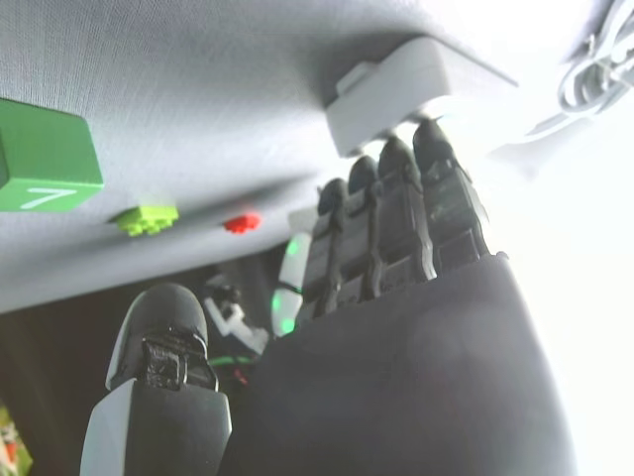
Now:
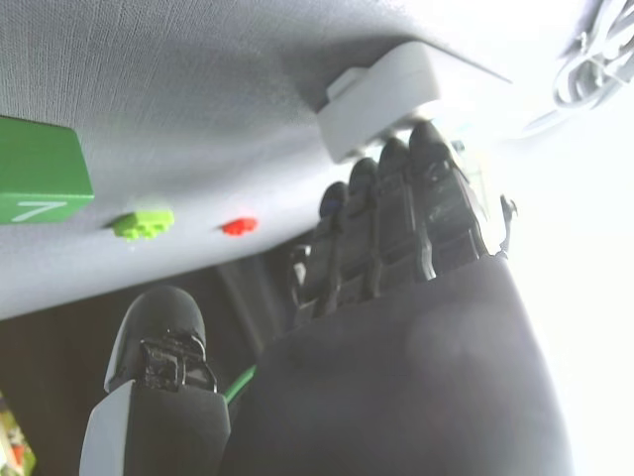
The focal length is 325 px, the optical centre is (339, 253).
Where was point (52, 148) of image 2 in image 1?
[62, 135]
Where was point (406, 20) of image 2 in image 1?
[420, 16]
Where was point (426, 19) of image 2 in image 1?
[438, 16]
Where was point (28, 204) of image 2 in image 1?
[37, 191]
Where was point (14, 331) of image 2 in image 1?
[12, 326]
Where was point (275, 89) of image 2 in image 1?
[286, 83]
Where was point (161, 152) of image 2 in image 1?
[170, 144]
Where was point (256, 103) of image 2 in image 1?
[266, 97]
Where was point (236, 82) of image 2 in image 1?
[248, 75]
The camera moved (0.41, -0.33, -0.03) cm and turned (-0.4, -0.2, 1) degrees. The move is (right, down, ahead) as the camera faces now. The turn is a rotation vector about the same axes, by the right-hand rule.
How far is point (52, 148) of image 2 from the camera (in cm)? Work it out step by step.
Same point in image 1: (62, 135)
Lens distortion: small
Without the rotation = (62, 135) rotated by (0.4, 0.2, -1) degrees = (61, 138)
Shift in y = 138 − 148 = -10 px
Pixels from centre = 138 − 253 = -115 px
Depth = (focal length × move down − pixels from centre × move ahead) / shift = (325 × (-0.33) − (-115) × (-0.03)) / (-10) = (-107.25 − 3.45) / (-10) = -110.7 / (-10) = 11.1 cm
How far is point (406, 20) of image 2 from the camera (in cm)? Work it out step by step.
Same point in image 1: (420, 16)
Lens distortion: small
Without the rotation = (420, 16) rotated by (0.4, 0.2, -1) degrees = (417, 11)
Shift in x = 417 − 406 = 11 px
Pixels from centre = 417 − 339 = 78 px
Depth = (focal length × move right − pixels from centre × move ahead) / shift = (325 × 0.41 − 78 × (-0.03)) / 11 = (133.25 − (-2.34)) / 11 = 135.59 / 11 = 12.3 cm
